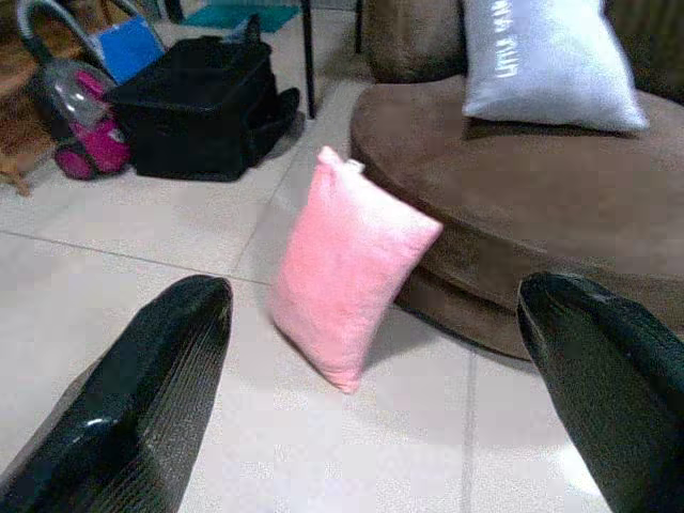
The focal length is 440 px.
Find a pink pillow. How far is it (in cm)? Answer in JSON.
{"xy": [357, 239], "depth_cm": 69.1}
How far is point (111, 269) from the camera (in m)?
1.031
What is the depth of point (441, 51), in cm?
86.0
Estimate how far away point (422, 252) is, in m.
0.675
